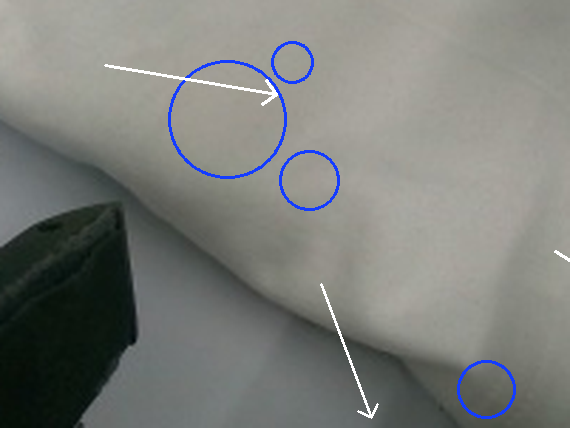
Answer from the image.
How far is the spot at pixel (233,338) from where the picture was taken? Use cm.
14.7 cm
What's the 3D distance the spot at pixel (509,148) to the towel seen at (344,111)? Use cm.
4.2 cm
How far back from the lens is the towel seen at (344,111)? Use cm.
14.6 cm
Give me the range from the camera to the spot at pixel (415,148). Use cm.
14.3 cm
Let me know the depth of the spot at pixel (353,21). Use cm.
16.1 cm
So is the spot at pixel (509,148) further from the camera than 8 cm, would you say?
yep
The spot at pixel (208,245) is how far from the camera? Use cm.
14.2 cm
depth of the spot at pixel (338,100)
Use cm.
14.8 cm
